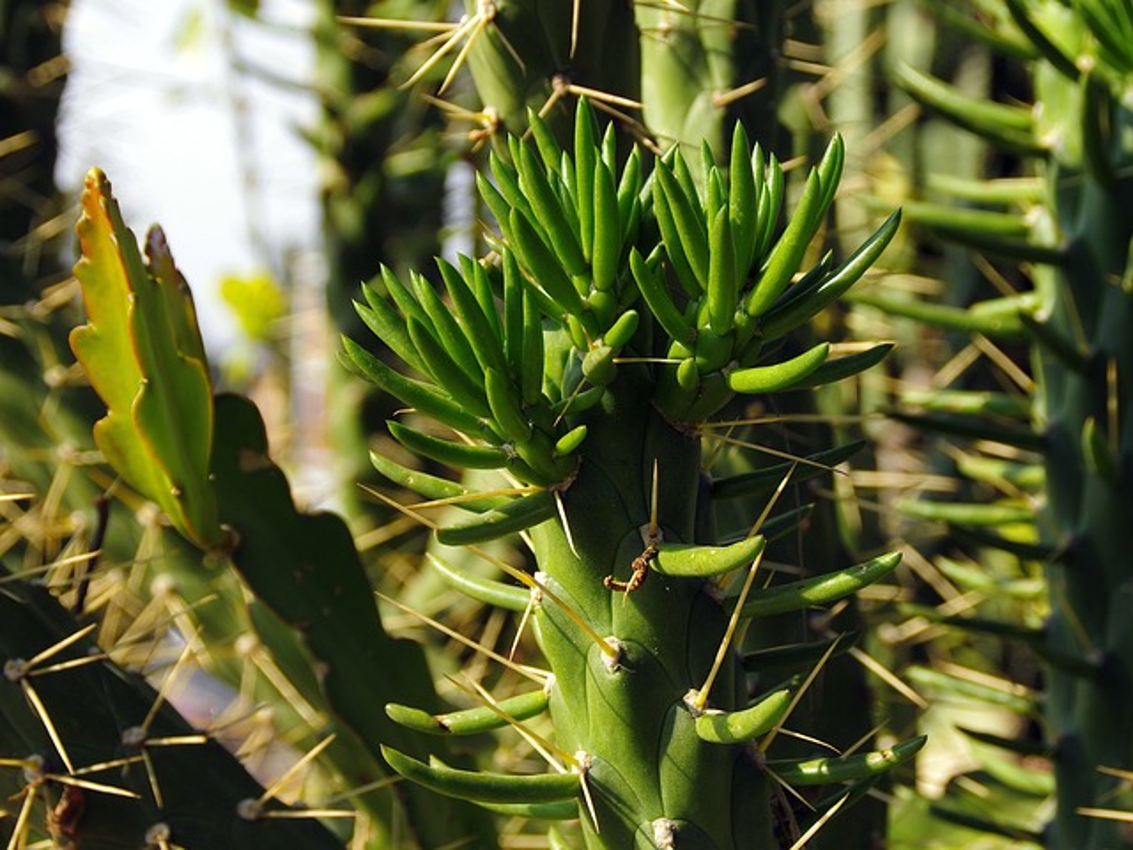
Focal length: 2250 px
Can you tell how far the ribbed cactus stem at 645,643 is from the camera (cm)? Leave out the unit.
70.1
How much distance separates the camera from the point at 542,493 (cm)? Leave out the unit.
70.3
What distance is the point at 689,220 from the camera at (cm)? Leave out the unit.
66.2
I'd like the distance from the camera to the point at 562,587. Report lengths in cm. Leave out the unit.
71.4
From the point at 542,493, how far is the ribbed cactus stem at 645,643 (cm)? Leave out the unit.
5.7
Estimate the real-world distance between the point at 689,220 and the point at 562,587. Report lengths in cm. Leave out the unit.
12.9
